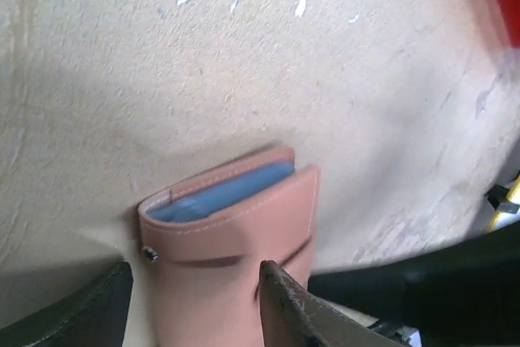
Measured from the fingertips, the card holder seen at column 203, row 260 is 0.7 cm away.
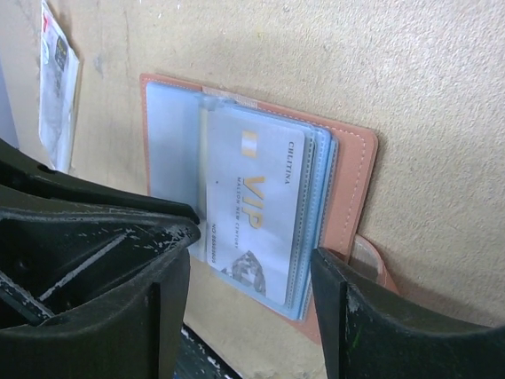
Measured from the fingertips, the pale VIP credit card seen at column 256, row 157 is 4.2 cm away.
